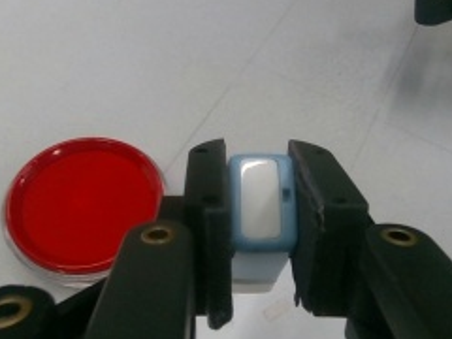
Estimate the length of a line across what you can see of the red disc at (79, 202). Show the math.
True size ≈ 7.4 cm
Opposite edges: (29, 259), (129, 146)
Size in the image = √((129 − 29)² + (259 − 146)²) = 151 px
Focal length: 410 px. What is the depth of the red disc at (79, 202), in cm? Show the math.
Depth = focal length × true size ÷ size in the image = 410 × 7.4 ÷ 151 = 20.1 cm
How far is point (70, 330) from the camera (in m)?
0.071
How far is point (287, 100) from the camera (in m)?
0.262
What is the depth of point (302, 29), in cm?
29.8
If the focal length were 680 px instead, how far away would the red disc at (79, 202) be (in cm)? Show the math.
Depth = focal length × true size ÷ size in the image = 680 × 7.4 ÷ 151 = 33.3 cm
